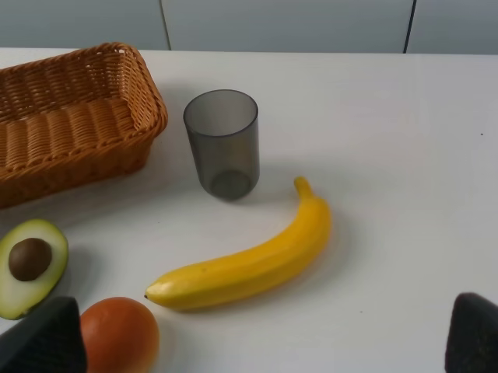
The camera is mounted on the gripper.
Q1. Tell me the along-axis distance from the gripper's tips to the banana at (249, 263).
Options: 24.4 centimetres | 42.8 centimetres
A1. 24.4 centimetres

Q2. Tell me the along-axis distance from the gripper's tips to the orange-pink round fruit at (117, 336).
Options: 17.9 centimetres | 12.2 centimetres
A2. 17.9 centimetres

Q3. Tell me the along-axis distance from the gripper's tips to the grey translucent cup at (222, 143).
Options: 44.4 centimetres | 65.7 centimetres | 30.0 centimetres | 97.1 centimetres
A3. 30.0 centimetres

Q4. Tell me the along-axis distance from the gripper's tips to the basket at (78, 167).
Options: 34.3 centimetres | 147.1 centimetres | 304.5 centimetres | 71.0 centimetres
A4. 34.3 centimetres

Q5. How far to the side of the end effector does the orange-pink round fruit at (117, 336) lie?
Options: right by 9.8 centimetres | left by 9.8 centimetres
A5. left by 9.8 centimetres

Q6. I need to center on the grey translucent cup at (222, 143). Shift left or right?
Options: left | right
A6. left

